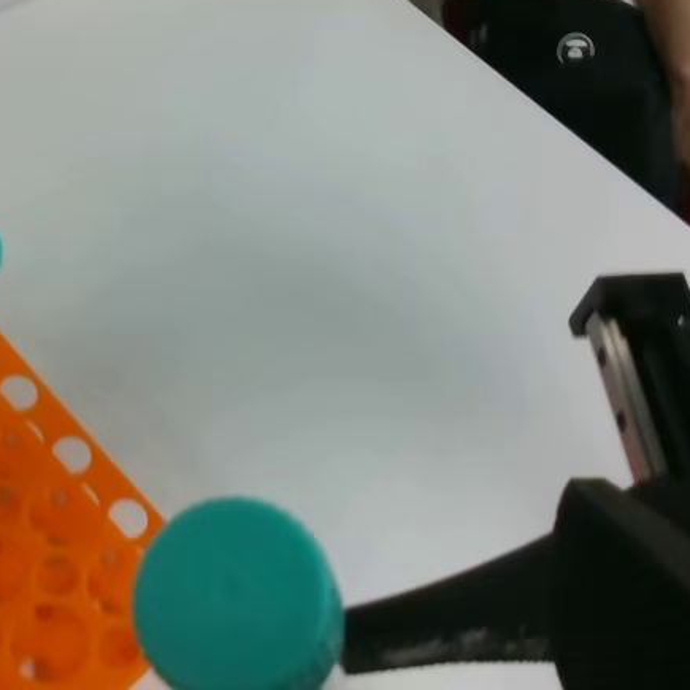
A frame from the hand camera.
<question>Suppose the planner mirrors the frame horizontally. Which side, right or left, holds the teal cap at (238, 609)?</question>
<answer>Right</answer>
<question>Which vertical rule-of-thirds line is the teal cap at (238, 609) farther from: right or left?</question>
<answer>Right</answer>
